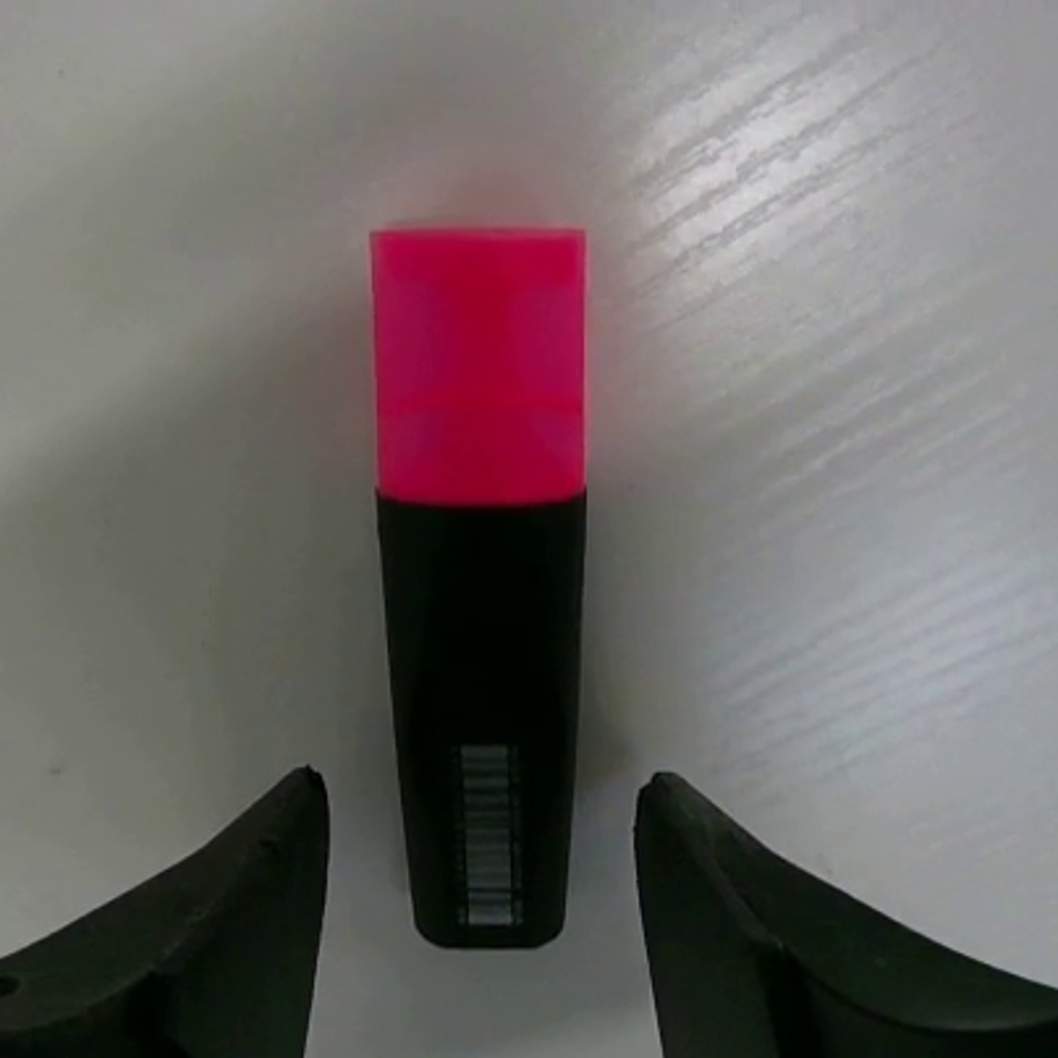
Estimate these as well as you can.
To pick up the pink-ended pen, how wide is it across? Approximately 0.025 m
